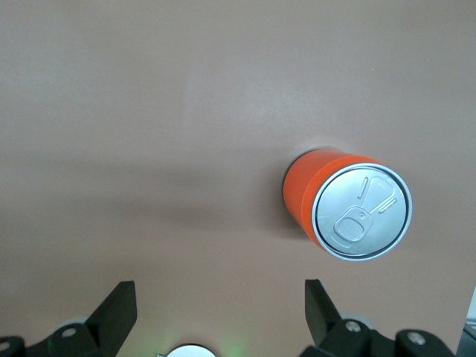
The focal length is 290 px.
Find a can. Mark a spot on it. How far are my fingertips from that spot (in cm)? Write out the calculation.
Where the fingertips would meet: pixel (220, 284), depth ≈ 16.4 cm
Can: pixel (349, 201), depth ≈ 46.2 cm
Ahead = object depth − fingertip depth = 46.2 − 16.4 = 29.8 cm
Right of the fingertips ≈ 18.8 cm
Down from the fingertips ≈ -2.5 cm
Total distance = √(ahead² + right² + down²) = √(29.8² + 18.8² + (-2.5)²) = 35.3 cm
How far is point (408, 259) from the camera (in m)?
0.707
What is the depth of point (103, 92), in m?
0.619
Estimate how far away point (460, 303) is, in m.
0.733
